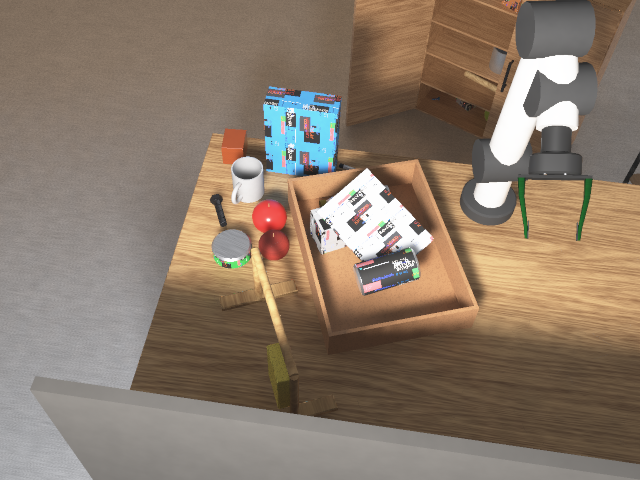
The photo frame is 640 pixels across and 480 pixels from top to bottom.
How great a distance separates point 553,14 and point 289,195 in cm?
67.4

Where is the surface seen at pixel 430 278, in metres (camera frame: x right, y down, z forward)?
(0.234, 0.082, 1.526)

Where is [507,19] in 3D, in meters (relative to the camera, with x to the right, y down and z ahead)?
(0.702, -0.826, 2.700)

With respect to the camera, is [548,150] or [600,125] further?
[600,125]

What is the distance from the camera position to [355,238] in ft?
4.861

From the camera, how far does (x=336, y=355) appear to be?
141.6cm

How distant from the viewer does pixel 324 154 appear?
1618mm

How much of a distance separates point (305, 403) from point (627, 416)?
23.89 inches

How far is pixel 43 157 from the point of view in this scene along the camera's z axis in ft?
9.297

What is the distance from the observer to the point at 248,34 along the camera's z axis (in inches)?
130.49

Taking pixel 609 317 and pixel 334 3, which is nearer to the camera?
pixel 609 317

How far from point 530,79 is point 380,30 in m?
1.442

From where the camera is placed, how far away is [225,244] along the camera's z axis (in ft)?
5.003

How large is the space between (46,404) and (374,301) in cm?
70.4

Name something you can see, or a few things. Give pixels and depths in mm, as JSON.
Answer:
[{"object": "book", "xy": [373, 220], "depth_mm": 1486}, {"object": "bolt", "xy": [219, 209], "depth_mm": 1600}]

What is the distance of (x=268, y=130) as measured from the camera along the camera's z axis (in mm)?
1586

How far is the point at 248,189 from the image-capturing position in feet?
5.253

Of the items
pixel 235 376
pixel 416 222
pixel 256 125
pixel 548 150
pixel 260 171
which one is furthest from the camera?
pixel 256 125
